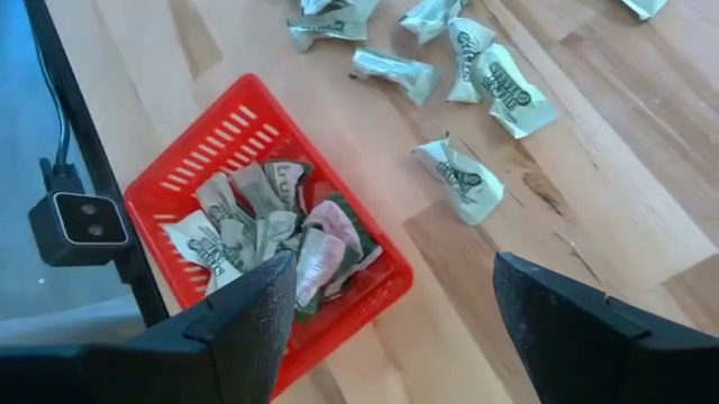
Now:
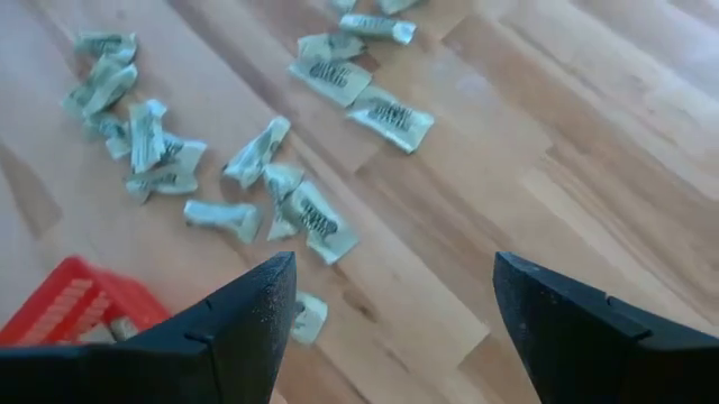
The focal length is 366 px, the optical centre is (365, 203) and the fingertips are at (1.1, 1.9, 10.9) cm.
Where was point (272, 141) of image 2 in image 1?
out of view
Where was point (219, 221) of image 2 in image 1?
[391, 74]
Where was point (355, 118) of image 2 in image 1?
out of view
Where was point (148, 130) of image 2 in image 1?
out of view
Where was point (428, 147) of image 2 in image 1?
[669, 16]
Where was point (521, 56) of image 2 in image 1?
out of view
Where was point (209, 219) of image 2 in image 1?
[380, 70]
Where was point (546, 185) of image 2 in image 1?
out of view
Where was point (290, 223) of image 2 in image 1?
[474, 87]
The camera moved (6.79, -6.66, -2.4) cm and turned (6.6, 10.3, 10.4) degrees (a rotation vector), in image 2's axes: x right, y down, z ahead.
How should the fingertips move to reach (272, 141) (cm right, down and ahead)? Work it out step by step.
Match in image 1: out of view, so can't triangulate
Depth ≈ 27.9 cm
Right of the camera = (x − centre x) × depth / focal length = (272 − 365) × 27.9 / 366 = -7.1 cm
Down from the camera = (y − centre y) × depth / focal length = (141 − 203) × 27.9 / 366 = -4.7 cm
From the fingertips = (right, down, depth) − fingertips = (-7.1, -4.7, 27.9) − (1.1, 1.9, 10.9) = (-8.2, -6.6, 17.0) cm
Between the fingers? no
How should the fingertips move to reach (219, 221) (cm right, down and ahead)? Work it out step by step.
Match in image 1: (391, 74)
Lens distortion: small
Without the rotation = (391, 74) rotated by (-6.6, -10.3, -10.4) degrees = (306, 122)
Shift in y = 122 − 221 = -99 px
Pixels from centre = 122 − 203 = -81 px
Depth = (focal length × move down − pixels from centre × move ahead) / shift = (366 × (-6.66) − (-81) × (-2.4)) / (-99) = (-2437.56 − 194.4) / (-99) = -2631.96 / (-99) = 26.6 cm
Right of the camera = (x − centre x) × depth / focal length = (219 − 365) × 26.6 / 366 = -10.6 cm
Down from the camera = (y − centre y) × depth / focal length = (221 − 203) × 26.6 / 366 = 1.3 cm
From the fingertips = (right, down, depth) − fingertips = (-10.6, 1.3, 26.6) − (1.1, 1.9, 10.9) = (-11.7, -0.6, 15.7) cm
Between the fingers? no
